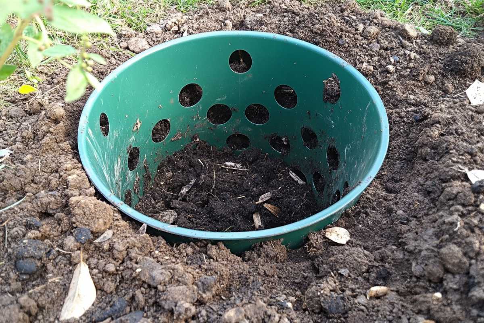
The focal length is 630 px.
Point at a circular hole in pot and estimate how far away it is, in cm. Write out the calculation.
Location: (331, 89)
Opposite edges: (330, 102), (334, 73)
Size in pixels = √((334 − 330)² + (102 − 73)²) = 29 px
Actual size ≈ 3.3 cm
Depth = focal length × actual size ÷ size in pixels = 630 × 3.3 ÷ 29 = 71.7 cm
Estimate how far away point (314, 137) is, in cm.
78.3
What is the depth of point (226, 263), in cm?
58.6
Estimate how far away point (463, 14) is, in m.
0.839
